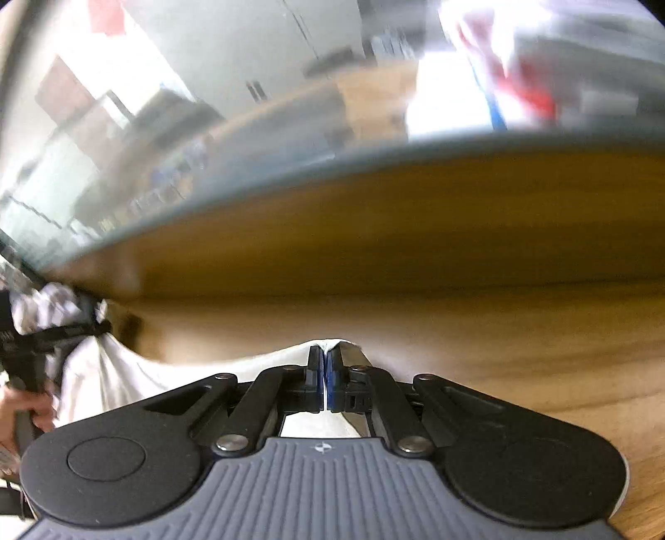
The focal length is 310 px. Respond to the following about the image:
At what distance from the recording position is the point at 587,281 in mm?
171

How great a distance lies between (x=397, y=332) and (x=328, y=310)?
0.207ft

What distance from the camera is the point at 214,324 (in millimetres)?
304

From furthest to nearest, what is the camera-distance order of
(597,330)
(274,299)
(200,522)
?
(274,299)
(597,330)
(200,522)

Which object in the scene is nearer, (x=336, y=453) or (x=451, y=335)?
(x=336, y=453)

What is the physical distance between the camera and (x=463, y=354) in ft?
0.619

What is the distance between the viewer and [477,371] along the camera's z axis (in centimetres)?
17.8

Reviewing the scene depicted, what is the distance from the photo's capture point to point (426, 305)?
0.721 ft

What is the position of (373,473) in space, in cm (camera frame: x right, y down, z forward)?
(0.7, 3.3, 4.6)

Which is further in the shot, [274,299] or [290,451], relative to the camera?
[274,299]

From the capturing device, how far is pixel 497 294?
200mm

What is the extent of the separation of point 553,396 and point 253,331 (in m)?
0.248

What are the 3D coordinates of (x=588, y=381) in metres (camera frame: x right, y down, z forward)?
(0.159, 0.062, 0.138)

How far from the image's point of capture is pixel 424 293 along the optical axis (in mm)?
225

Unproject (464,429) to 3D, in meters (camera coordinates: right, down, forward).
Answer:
(0.028, 0.031, 0.057)

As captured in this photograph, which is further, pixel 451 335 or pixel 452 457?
pixel 451 335

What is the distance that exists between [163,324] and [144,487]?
0.360 m

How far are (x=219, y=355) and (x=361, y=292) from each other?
0.498 ft

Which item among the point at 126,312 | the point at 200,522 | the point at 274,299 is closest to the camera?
the point at 200,522

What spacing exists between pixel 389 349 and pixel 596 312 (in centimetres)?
15.6

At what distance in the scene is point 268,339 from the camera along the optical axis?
0.870 feet

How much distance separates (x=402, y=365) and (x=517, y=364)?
79 millimetres

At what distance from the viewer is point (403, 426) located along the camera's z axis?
0.060m
